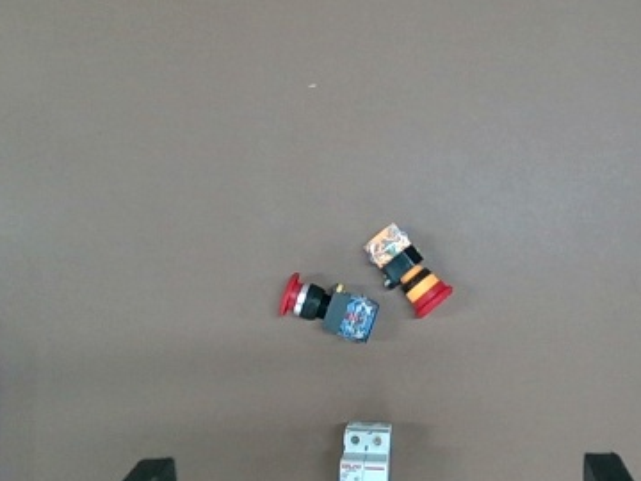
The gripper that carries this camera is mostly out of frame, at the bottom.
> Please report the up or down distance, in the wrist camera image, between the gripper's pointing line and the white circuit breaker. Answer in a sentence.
Moving 17.0 centimeters down aligns it.
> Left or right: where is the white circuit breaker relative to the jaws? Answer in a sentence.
Pretty sure it's left.
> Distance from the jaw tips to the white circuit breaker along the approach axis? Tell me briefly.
Roughly 33.9 centimeters.
